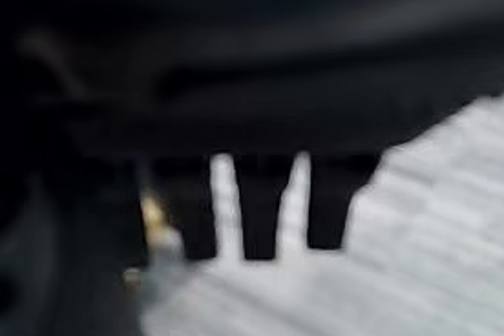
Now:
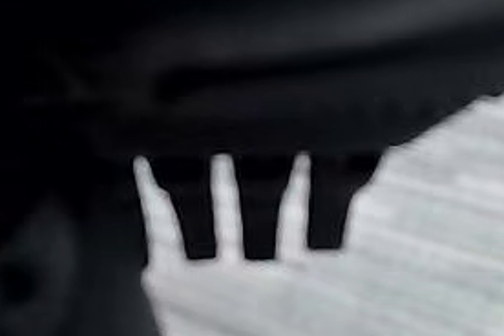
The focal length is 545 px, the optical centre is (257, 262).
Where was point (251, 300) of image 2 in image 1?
[324, 297]
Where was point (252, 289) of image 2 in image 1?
[327, 286]
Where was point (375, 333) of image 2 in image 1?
out of view
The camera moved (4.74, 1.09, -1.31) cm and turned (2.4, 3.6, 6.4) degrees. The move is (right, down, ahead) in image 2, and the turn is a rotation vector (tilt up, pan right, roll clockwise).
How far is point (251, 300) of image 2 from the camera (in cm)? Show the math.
Same point in image 1: (324, 297)
Lens distortion: small
With the camera's turn undone = (324, 297) rotated by (-2.4, -3.6, -6.4) degrees = (294, 314)
Parallax in x = 294 - 251 = 43 px
Pixels from centre = 294 - 257 = 37 px
Depth = (focal length × move right - pixels from centre × move ahead) / parallax = (545 × 4.74 - 37 × (-1.31)) / 43 = (2583.3 - (-48.47)) / 43 = 2631.77 / 43 = 61.2 cm
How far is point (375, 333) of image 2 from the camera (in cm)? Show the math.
Same point in image 1: out of view, so can't triangulate
Depth by eye ≈ 57.7 cm
